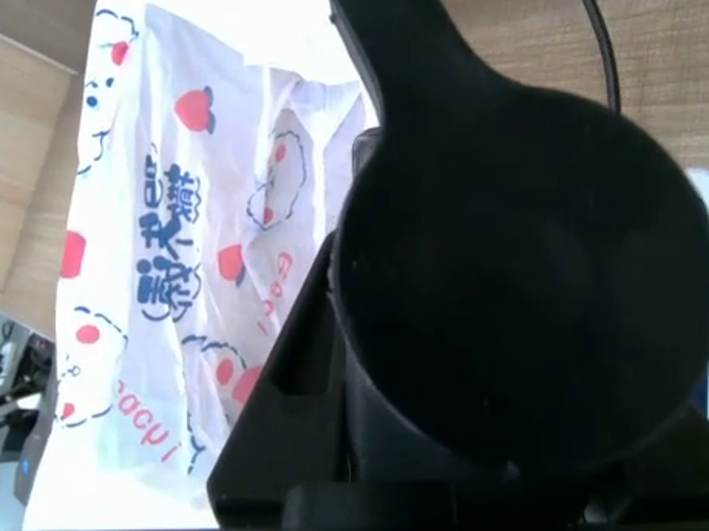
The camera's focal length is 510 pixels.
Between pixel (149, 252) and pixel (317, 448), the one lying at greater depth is pixel (149, 252).
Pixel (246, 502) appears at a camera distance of 6.8 cm.
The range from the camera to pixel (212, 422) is 32.0 cm.
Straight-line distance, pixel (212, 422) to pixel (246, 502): 27.0 cm.
